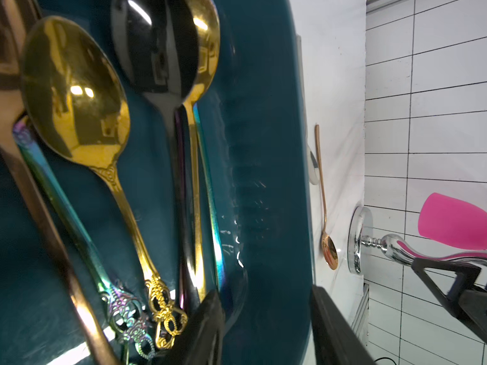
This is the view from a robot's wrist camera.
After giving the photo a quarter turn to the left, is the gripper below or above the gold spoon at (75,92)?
above
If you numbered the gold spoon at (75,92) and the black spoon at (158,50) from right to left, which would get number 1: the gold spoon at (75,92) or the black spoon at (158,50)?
the black spoon
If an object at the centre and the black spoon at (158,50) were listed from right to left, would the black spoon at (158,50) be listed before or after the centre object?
after
